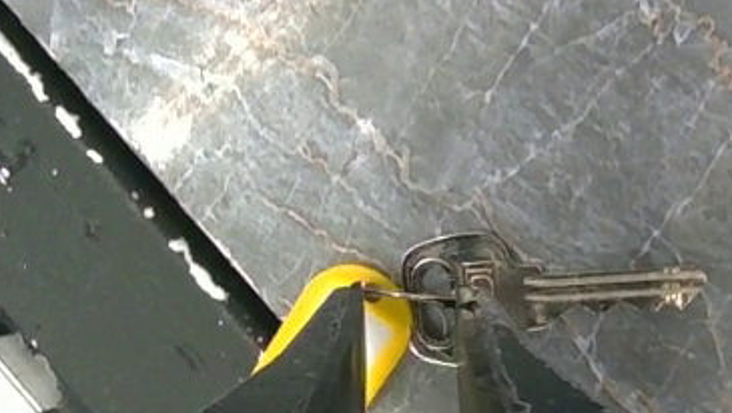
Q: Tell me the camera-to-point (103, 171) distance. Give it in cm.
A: Approx. 17.2 centimetres
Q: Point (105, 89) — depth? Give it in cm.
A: Approx. 16.9 centimetres
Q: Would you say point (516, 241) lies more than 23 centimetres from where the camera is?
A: No
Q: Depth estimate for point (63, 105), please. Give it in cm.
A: Approx. 17.2 centimetres
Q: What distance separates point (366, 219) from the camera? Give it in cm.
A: Approx. 16.1 centimetres
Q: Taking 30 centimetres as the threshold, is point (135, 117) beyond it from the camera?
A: No
